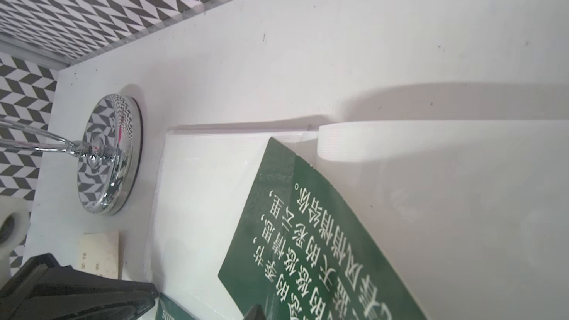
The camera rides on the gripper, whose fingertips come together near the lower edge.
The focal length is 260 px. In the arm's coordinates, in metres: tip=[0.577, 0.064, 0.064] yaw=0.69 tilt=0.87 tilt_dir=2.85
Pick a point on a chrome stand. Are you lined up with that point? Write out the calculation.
Chrome stand: pixel (108, 147)
Going straight down, the gripper lands at: (353, 290)
Offset right in the image ≈ -0.310 m
Offset up in the image ≈ 0.116 m
Image right, in the arm's axes = (cos(yaw), sin(yaw)) = (cos(0.69), sin(0.69)) = (0.771, 0.637)
Image up, in the arm's axes = (-sin(yaw), cos(yaw)) = (-0.637, 0.771)
Move = offset right × image right + offset up × image up = -0.310 × (0.771, 0.637) + 0.116 × (-0.637, 0.771) = (-0.313, -0.108) m
New position = tip + move = (0.577, 0.064) + (-0.313, -0.108) = (0.264, -0.044) m
Distance to move = √((-0.313)² + (-0.108)²) = 0.331 m
Lined up (within 0.02 m)? 0.331 ≥ 0.02, so no
